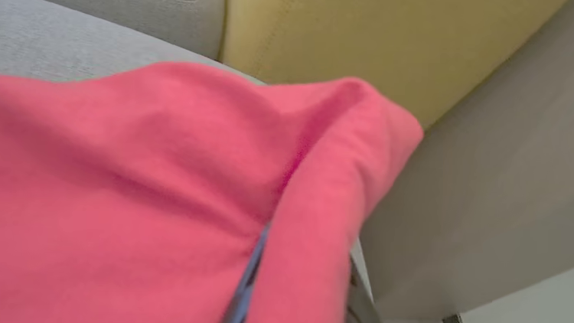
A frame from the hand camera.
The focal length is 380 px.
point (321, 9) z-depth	39.5 cm
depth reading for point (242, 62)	45.6 cm
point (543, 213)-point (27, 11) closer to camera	point (27, 11)
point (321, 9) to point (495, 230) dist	33.1 cm
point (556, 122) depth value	41.7 cm
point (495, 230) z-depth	45.1 cm
